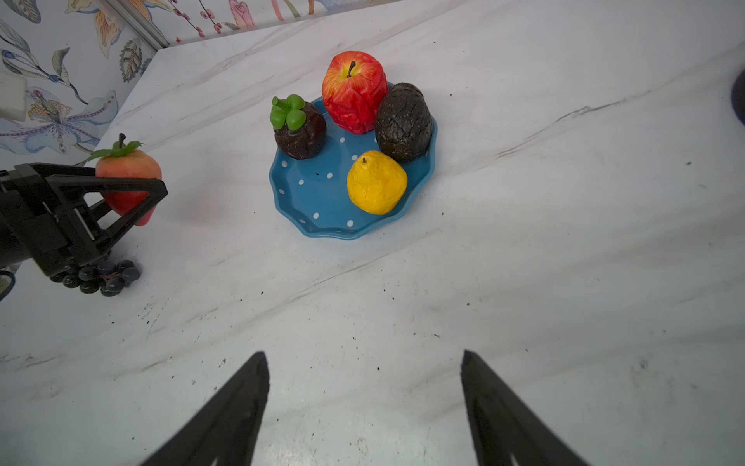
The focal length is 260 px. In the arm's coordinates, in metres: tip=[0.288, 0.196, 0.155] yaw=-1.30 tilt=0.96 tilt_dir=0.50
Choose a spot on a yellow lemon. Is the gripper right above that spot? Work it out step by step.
Yellow lemon: at (376, 178)
Going straight down, the gripper lands at: (417, 367)
Offset right in the picture ≈ -0.016 m
Offset up in the picture ≈ 0.137 m
Picture right, in the arm's axes = (cos(yaw), sin(yaw)) = (cos(-1.30), sin(-1.30)) = (0.267, -0.964)
Picture up, in the arm's axes = (-sin(yaw), cos(yaw)) = (0.964, 0.267)
Move = offset right × picture right + offset up × picture up = -0.016 × (0.267, -0.964) + 0.137 × (0.964, 0.267) = (0.128, 0.052) m
New position = tip + move = (0.288, 0.196) + (0.128, 0.052) = (0.416, 0.248) m
Distance to move = √(0.128² + 0.052²) = 0.138 m
Lined up (within 0.02 m)? 0.138 ≥ 0.02, so no
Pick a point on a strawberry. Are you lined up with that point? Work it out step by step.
Strawberry: at (125, 162)
Going straight down, the gripper lands at: (417, 367)
Offset right in the picture ≈ -0.256 m
Offset up in the picture ≈ 0.163 m
Picture right, in the arm's axes = (cos(yaw), sin(yaw)) = (cos(-1.30), sin(-1.30)) = (0.267, -0.964)
Picture up, in the arm's axes = (-sin(yaw), cos(yaw)) = (0.964, 0.267)
Move = offset right × picture right + offset up × picture up = -0.256 × (0.267, -0.964) + 0.163 × (0.964, 0.267) = (0.089, 0.290) m
New position = tip + move = (0.288, 0.196) + (0.089, 0.290) = (0.377, 0.486) m
Distance to move = √(0.089² + 0.290²) = 0.303 m
Lined up (within 0.02 m)? 0.303 ≥ 0.02, so no
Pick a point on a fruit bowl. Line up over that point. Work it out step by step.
Fruit bowl: at (309, 183)
Going straight down, the gripper lands at: (417, 367)
Offset right in the picture ≈ -0.112 m
Offset up in the picture ≈ 0.182 m
Picture right, in the arm's axes = (cos(yaw), sin(yaw)) = (cos(-1.30), sin(-1.30)) = (0.267, -0.964)
Picture up, in the arm's axes = (-sin(yaw), cos(yaw)) = (0.964, 0.267)
Move = offset right × picture right + offset up × picture up = -0.112 × (0.267, -0.964) + 0.182 × (0.964, 0.267) = (0.146, 0.157) m
New position = tip + move = (0.288, 0.196) + (0.146, 0.157) = (0.434, 0.353) m
Distance to move = √(0.146² + 0.157²) = 0.214 m
Lined up to begin with (within 0.02 m)? 0.214 ≥ 0.02, so no
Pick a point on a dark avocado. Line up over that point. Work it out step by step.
Dark avocado: at (404, 128)
Going straight down, the gripper lands at: (417, 367)
Offset right in the picture ≈ 0.011 m (as if seen from straight overhead; perspective puts the point's pixel left of the landing spot)
Offset up in the picture ≈ 0.179 m
Picture right, in the arm's axes = (cos(yaw), sin(yaw)) = (cos(-1.30), sin(-1.30)) = (0.267, -0.964)
Picture up, in the arm's axes = (-sin(yaw), cos(yaw)) = (0.964, 0.267)
Move = offset right × picture right + offset up × picture up = 0.011 × (0.267, -0.964) + 0.179 × (0.964, 0.267) = (0.175, 0.037) m
New position = tip + move = (0.288, 0.196) + (0.175, 0.037) = (0.463, 0.233) m
Distance to move = √(0.175² + 0.037²) = 0.179 m
Lined up to begin with (within 0.02 m)? 0.179 ≥ 0.02, so no
